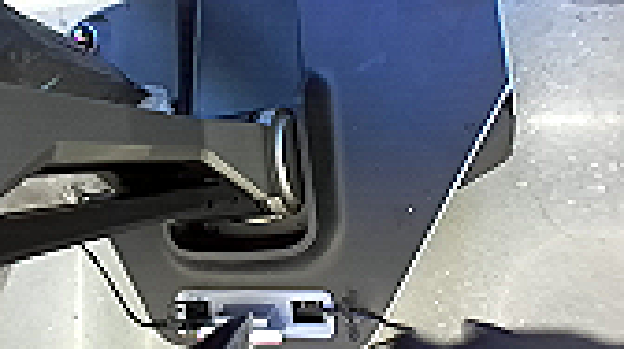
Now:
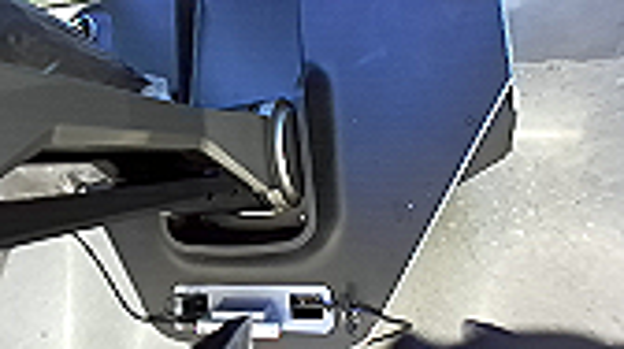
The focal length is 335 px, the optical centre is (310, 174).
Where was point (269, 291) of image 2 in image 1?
[270, 298]
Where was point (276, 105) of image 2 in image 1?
[276, 113]
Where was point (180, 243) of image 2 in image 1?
[183, 250]
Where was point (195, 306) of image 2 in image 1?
[197, 312]
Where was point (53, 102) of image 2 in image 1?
[51, 120]
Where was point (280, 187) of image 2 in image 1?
[280, 194]
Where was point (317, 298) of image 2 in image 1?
[317, 303]
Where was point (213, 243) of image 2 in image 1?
[215, 250]
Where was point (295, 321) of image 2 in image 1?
[296, 325]
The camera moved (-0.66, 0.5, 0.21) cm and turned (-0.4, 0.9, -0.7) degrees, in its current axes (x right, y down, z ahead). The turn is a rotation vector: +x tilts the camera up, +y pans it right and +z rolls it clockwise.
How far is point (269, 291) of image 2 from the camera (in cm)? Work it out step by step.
Match in image 1: (270, 298)
Lens distortion: small
Without the rotation = (270, 298) rotated by (0.4, -0.9, 0.7) degrees = (263, 295)
Parallax in x = 263 − 269 = -6 px, too small to triangulate
Estimated depth ≈ 40.5 cm
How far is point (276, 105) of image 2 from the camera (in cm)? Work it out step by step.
Match in image 1: (276, 113)
Lens distortion: small
Without the rotation = (276, 113) rotated by (0.4, -0.9, 0.7) degrees = (271, 110)
Parallax in x = 271 − 276 = -5 px, too small to triangulate
Estimated depth ≈ 34.3 cm
